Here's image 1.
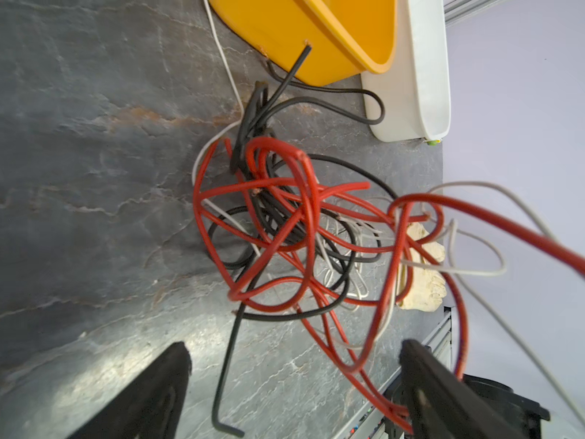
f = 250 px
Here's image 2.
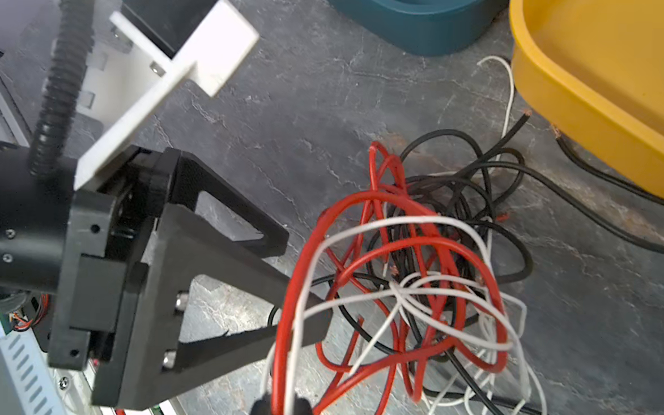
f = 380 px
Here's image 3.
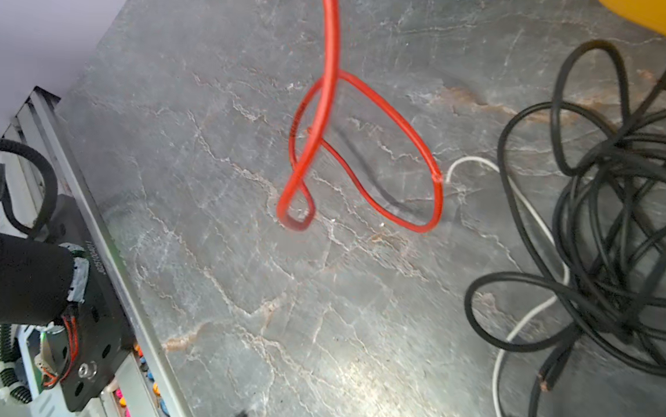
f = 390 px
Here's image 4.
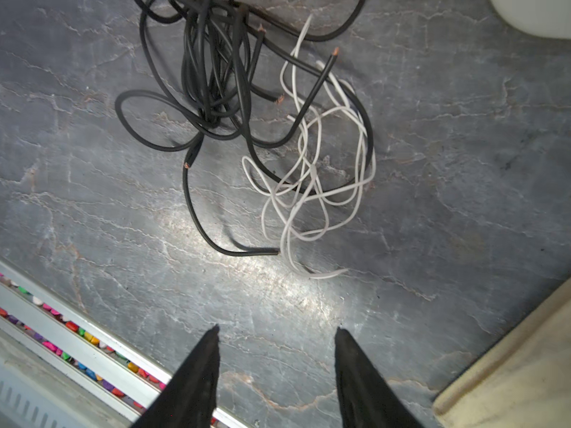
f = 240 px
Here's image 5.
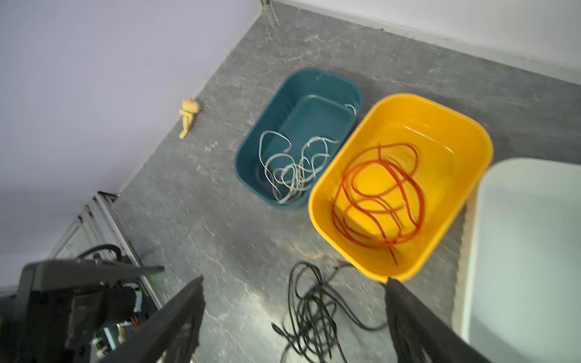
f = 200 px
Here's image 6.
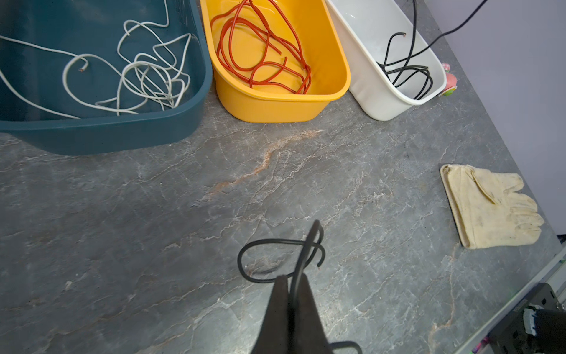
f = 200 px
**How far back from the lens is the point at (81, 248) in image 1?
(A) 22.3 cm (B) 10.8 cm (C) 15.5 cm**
(B)

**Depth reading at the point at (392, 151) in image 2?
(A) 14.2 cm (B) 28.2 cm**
(B)

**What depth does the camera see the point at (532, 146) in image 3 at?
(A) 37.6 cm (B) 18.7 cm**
(B)

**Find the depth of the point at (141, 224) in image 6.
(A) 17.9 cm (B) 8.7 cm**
(A)

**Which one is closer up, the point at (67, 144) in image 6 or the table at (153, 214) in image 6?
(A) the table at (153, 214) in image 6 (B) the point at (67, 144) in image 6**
(B)

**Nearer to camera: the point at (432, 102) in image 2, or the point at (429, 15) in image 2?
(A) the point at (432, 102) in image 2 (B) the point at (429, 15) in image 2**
(B)

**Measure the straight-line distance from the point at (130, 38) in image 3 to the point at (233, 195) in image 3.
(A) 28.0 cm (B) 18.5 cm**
(A)

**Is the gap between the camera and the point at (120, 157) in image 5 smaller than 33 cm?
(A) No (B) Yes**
(A)

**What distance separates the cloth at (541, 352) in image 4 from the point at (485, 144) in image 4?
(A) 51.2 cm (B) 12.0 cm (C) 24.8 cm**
(B)

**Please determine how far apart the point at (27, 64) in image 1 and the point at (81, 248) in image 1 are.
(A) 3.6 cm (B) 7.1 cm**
(B)

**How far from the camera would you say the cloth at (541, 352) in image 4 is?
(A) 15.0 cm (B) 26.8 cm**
(A)

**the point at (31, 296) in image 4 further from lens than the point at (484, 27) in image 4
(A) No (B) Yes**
(B)

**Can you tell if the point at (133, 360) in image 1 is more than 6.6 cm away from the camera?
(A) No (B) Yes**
(B)

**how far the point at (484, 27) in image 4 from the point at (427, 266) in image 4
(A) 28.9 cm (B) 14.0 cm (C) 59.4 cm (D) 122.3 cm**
(B)

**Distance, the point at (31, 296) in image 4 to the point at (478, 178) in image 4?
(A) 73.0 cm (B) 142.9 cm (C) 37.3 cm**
(C)

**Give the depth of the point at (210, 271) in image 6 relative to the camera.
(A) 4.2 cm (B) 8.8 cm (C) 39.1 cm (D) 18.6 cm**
(D)

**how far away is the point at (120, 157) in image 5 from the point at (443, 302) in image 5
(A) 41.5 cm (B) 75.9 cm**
(B)

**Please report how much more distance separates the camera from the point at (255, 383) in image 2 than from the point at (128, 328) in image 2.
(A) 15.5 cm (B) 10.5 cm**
(A)

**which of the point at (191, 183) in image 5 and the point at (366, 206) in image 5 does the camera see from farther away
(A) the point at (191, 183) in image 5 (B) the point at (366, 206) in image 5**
(A)

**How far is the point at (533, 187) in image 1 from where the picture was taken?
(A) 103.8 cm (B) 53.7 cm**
(B)

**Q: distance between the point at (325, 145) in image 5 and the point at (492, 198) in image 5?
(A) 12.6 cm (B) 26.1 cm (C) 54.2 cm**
(B)

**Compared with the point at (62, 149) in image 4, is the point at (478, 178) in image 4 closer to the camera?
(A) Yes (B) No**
(A)

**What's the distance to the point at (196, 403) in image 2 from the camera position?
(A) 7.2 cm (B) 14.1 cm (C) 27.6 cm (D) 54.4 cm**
(C)

